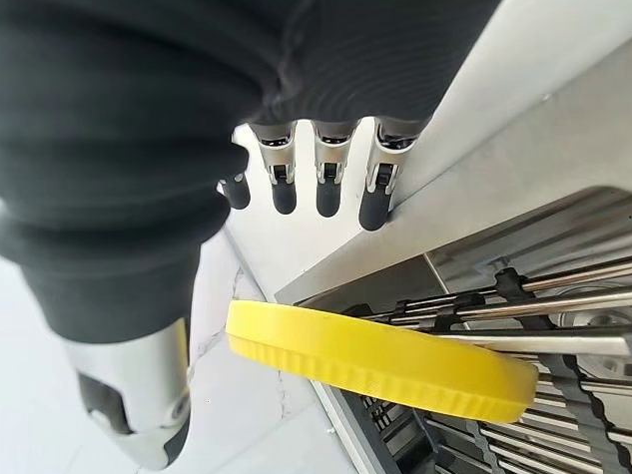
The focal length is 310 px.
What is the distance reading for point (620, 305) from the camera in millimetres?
131

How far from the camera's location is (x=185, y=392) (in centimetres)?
7.6

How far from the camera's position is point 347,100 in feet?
0.264

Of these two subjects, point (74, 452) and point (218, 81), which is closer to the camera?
point (218, 81)

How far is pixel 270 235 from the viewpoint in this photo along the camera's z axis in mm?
393

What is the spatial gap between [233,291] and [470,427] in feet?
1.128

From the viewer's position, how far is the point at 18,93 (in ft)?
0.124

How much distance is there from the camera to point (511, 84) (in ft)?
0.319

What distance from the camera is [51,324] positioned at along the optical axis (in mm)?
57

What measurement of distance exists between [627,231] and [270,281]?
0.391 meters

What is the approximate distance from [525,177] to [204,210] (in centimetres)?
10.2

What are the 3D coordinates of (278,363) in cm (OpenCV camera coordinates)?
(-1.9, 6.5, 15.7)

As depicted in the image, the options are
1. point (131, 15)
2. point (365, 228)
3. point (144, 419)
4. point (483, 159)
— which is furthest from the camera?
point (365, 228)

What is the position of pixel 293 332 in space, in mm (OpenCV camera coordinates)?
(-11, 48, 153)

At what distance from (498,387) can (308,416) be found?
0.407 metres

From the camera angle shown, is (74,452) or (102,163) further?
(74,452)

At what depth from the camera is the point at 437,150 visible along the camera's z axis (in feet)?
0.439

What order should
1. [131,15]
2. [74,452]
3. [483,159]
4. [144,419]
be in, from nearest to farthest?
[131,15]
[144,419]
[483,159]
[74,452]

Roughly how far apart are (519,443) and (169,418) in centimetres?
31.8

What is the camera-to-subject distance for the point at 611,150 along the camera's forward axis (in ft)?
0.272

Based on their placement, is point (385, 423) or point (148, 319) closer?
point (148, 319)

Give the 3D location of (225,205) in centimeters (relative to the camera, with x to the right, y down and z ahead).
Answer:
(-1.9, -0.7, 6.7)

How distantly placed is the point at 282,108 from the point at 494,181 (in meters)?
0.083
